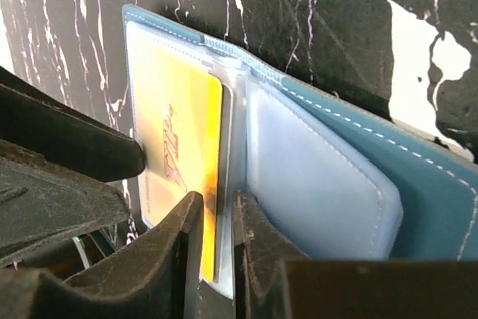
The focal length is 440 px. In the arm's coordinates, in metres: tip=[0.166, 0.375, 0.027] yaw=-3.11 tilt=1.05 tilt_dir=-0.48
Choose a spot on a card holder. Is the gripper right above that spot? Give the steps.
Card holder: pixel (363, 190)
Where the gripper would land: (216, 199)
Offset right in the image ≈ 0.054 m
Offset up in the image ≈ 0.027 m
Image right, in the arm's axes = (cos(yaw), sin(yaw)) = (cos(-3.11), sin(-3.11)) = (-1.000, -0.032)
Image up, in the arm's axes = (-sin(yaw), cos(yaw)) = (0.032, -1.000)
Move = offset right × image right + offset up × image up = 0.054 × (-1.000, -0.032) + 0.027 × (0.032, -1.000) = (-0.053, -0.029) m
Target = tip + move = (0.166, 0.375) + (-0.053, -0.029) = (0.113, 0.346) m
Length of the move = √((-0.053)² + (-0.029)²) = 0.060 m
Lined up (within 0.02 m)? 0.060 ≥ 0.02, so no
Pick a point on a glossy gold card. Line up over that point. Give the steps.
Glossy gold card: pixel (176, 93)
Where the gripper would land: (216, 199)
Offset right in the image ≈ -0.024 m
Offset up in the image ≈ 0.032 m
Image right, in the arm's axes = (cos(yaw), sin(yaw)) = (cos(-3.11), sin(-3.11)) = (-1.000, -0.032)
Image up, in the arm's axes = (-sin(yaw), cos(yaw)) = (0.032, -1.000)
Move = offset right × image right + offset up × image up = -0.024 × (-1.000, -0.032) + 0.032 × (0.032, -1.000) = (0.025, -0.031) m
Target = tip + move = (0.166, 0.375) + (0.025, -0.031) = (0.191, 0.344) m
Length of the move = √(0.025² + (-0.031)²) = 0.040 m
Lined up to begin with (within 0.02 m)? 0.040 ≥ 0.02, so no
